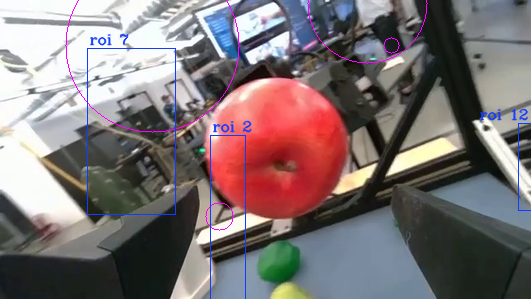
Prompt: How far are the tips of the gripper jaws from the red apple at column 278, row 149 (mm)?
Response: 29

